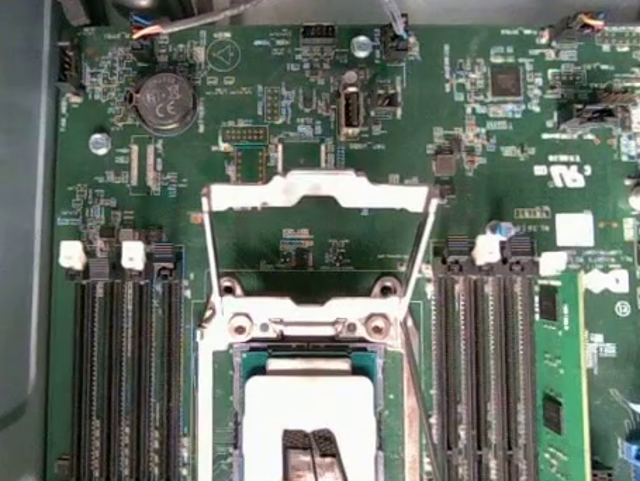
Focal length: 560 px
Q: Where along the depth axis is the round coin battery near (x=165, y=104), counting from the camera?
A: Approximately 7.5in.
Q: Would you say the cpu cover near (x=320, y=189) is behind the green motherboard near (x=495, y=151), depth-wise, from the camera's view? Reply YES or NO.
A: NO
Q: Could you estimate how far the spot at (x=355, y=48) is from the camera?
A: The camera is 7.9in from the spot at (x=355, y=48).
Q: Estimate how far from the lens the spot at (x=550, y=48) is.
A: Maybe 8.1in.
Q: Estimate depth: the spot at (x=155, y=277).
A: About 7.4in from the camera.
Q: From the spot at (x=155, y=277), how far is the green motherboard near (x=495, y=151)?
A: roughly 5.1in
